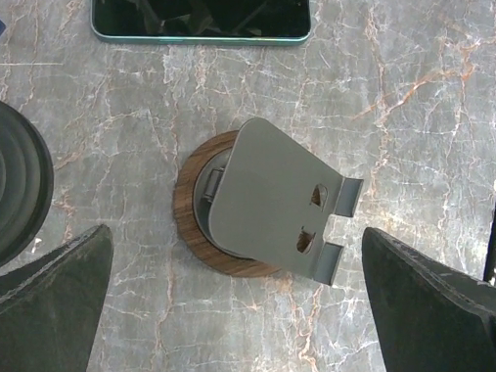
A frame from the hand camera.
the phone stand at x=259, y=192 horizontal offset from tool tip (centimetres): 1.0 to the right
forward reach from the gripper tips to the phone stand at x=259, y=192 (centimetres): 5.6
